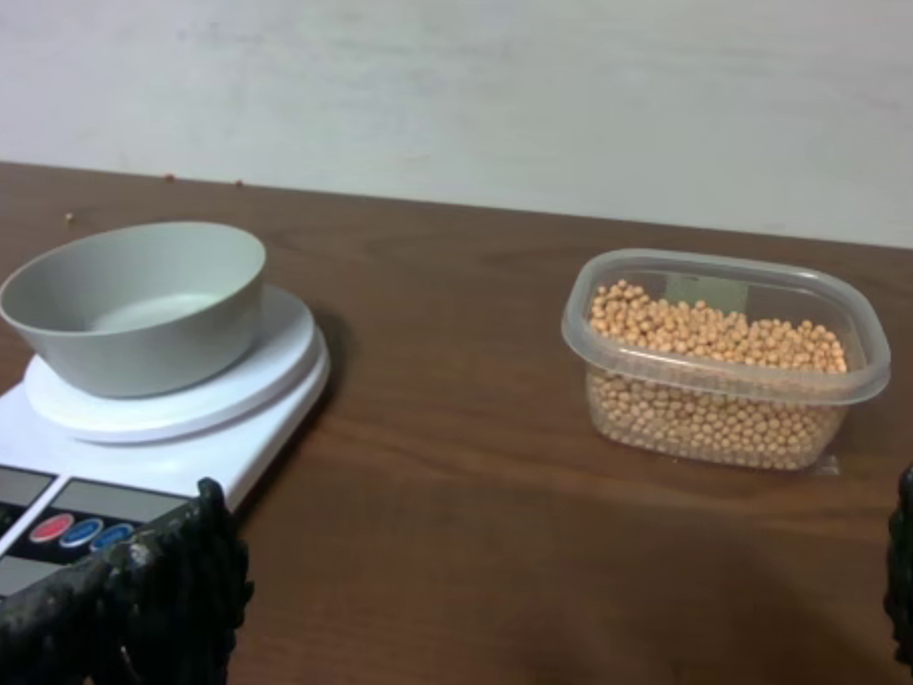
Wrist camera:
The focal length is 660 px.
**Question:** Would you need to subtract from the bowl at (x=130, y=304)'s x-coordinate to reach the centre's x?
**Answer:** no

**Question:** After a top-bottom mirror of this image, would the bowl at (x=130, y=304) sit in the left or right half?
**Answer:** left

